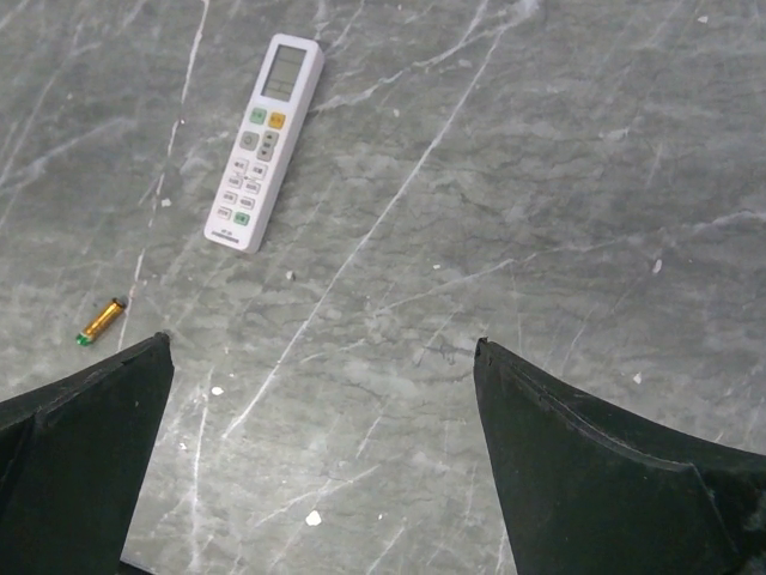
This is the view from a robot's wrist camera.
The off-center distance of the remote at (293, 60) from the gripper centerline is 2.6 centimetres to the left.
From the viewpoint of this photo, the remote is 34.8 centimetres away.
